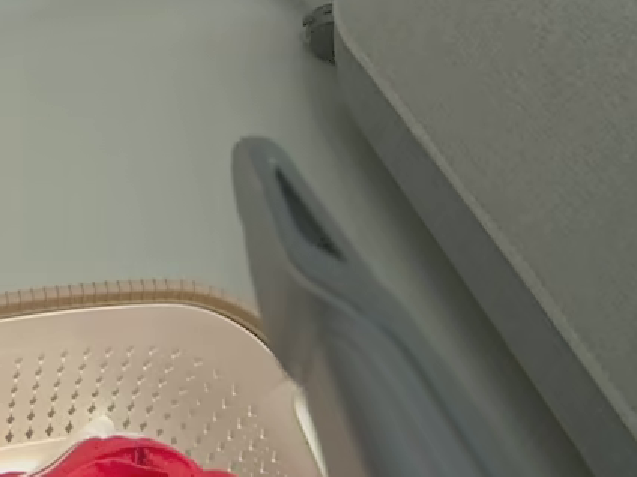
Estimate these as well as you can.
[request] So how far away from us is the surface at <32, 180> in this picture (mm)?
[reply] About 567 mm
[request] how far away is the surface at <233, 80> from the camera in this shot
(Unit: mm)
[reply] About 725 mm
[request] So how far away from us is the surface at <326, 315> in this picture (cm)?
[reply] About 7.5 cm
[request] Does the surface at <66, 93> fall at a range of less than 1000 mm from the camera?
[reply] Yes
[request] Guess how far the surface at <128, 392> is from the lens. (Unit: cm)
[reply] About 43.5 cm
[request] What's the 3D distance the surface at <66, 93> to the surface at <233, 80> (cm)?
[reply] About 17.3 cm
